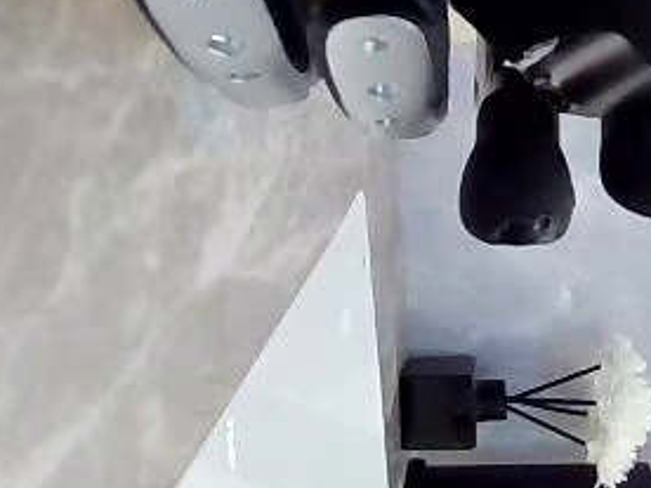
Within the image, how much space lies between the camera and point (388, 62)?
0.103m

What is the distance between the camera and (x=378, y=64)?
105mm

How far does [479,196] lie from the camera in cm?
11.9

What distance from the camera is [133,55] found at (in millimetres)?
136

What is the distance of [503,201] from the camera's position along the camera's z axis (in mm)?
116

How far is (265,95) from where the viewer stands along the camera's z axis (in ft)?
0.419

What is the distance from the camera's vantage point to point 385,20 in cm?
9.3

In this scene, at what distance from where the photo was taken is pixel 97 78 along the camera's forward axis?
127 millimetres

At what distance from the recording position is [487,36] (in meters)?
0.094
